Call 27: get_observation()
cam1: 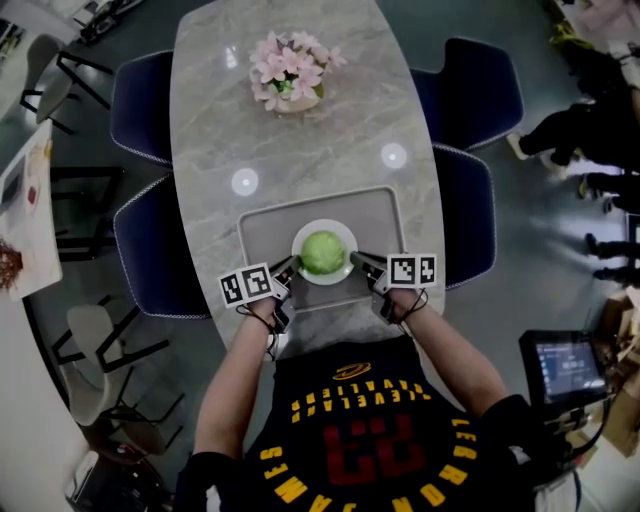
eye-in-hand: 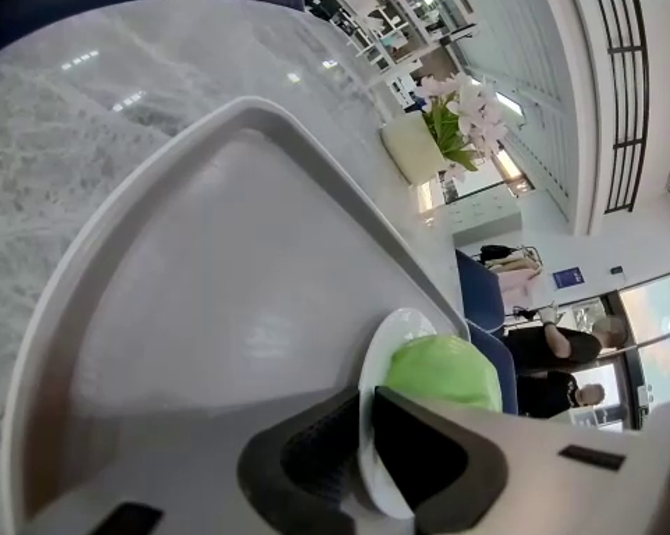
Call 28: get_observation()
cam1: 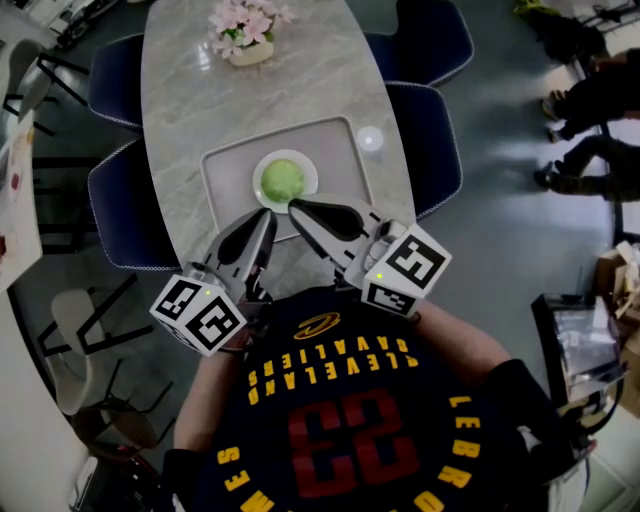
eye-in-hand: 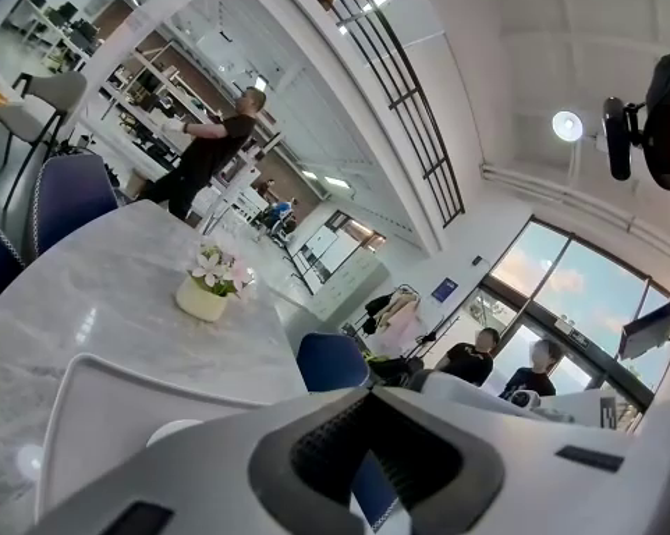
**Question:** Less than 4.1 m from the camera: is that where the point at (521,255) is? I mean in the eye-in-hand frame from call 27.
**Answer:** yes

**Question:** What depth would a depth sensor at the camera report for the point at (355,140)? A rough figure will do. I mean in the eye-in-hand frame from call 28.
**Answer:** 2.85 m

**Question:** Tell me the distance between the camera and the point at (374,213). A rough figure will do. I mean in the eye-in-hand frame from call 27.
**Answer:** 0.16 m

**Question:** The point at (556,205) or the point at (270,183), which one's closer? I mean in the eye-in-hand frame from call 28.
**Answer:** the point at (556,205)

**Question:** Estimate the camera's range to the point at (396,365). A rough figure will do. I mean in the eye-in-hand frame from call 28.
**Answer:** 2.70 m

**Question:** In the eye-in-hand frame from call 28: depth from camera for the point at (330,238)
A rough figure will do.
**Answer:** 5.49 m

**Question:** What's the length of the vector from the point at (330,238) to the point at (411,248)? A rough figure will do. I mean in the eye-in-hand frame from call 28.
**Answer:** 2.22 m

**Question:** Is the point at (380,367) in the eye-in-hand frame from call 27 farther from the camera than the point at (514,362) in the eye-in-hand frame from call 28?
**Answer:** no

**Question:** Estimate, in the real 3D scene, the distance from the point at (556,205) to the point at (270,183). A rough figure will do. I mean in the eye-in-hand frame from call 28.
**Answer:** 6.38 m

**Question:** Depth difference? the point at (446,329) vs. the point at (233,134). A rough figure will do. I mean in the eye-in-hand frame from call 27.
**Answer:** 0.16 m

